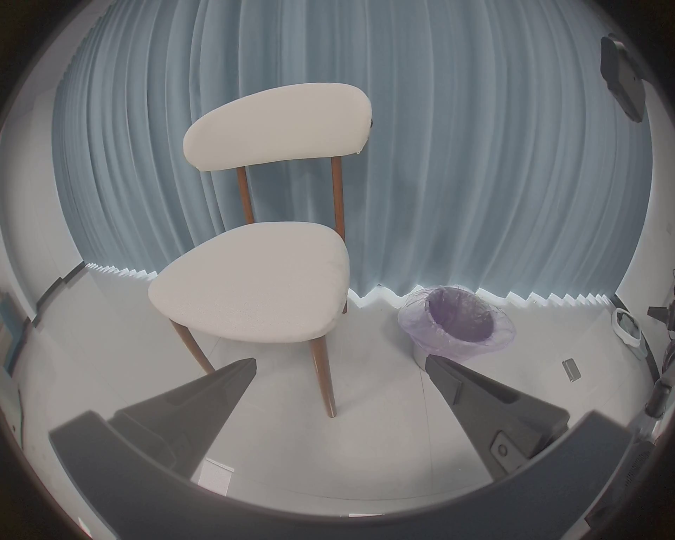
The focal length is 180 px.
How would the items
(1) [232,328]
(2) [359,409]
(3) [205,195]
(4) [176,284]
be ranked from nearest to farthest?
(1) [232,328] → (4) [176,284] → (2) [359,409] → (3) [205,195]

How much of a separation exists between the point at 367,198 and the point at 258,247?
1.272 ft

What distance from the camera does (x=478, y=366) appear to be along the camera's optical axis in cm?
54.7

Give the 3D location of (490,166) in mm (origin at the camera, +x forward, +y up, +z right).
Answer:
(497, 388, 578)

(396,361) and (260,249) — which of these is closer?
(260,249)

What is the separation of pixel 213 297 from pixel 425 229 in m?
0.710

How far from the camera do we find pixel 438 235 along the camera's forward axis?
699 millimetres

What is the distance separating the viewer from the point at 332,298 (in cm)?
24.2

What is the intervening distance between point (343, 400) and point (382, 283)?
0.549 metres

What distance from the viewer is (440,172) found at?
0.558 meters

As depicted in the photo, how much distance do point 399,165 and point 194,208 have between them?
2.748 ft

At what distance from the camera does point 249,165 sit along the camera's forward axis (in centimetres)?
40.9

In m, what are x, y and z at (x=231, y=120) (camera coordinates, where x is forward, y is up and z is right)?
(0.303, 0.340, -0.237)

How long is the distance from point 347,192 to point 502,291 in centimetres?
93.9

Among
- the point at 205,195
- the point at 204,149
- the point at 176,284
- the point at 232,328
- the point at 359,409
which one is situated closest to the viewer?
the point at 232,328

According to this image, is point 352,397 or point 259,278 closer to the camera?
point 259,278

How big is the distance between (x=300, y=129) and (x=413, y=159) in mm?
375

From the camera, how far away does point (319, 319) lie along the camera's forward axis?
0.700 feet

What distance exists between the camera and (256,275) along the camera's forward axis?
0.282 meters

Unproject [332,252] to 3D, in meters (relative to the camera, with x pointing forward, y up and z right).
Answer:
(0.338, 0.033, -0.008)

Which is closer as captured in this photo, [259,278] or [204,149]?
[259,278]

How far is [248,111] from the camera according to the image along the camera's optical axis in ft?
0.980

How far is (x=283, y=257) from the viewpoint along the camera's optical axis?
32.5cm
